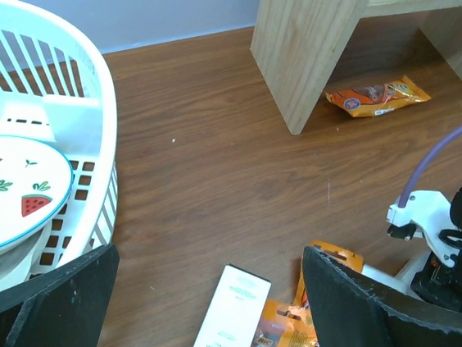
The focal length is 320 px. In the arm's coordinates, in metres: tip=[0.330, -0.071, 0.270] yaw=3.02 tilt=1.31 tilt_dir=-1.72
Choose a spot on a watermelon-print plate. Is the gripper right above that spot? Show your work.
Watermelon-print plate: pixel (0, 197)
Spot straight below the gripper: (199, 319)
Gap right in the image ~ -0.224 m
Gap up in the image ~ 0.117 m
Image right, in the arm's axes = (cos(yaw), sin(yaw)) = (cos(3.02), sin(3.02)) = (-0.993, 0.121)
Image up, in the arm's axes = (-sin(yaw), cos(yaw)) = (-0.121, -0.993)
Move = gap right * image right + gap up * image up = -0.224 * (-0.993, 0.121) + 0.117 * (-0.121, -0.993) = (0.208, -0.143) m
Goal = tip + move = (0.330, -0.071) + (0.208, -0.143) = (0.538, -0.214) m
Length of the move = sqrt(0.208**2 + (-0.143)**2) = 0.252 m
Lined up (within 0.02 m)? 0.252 >= 0.02, so no
